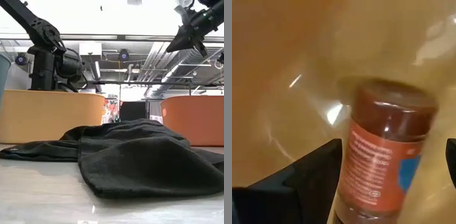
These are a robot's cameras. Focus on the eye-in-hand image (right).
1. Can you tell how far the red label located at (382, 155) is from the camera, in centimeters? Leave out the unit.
9
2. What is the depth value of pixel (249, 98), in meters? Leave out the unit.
0.13
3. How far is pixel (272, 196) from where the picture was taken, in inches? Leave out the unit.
2
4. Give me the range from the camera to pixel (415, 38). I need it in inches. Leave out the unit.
4
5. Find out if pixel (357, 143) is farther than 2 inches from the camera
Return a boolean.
True
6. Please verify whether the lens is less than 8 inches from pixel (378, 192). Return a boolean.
True
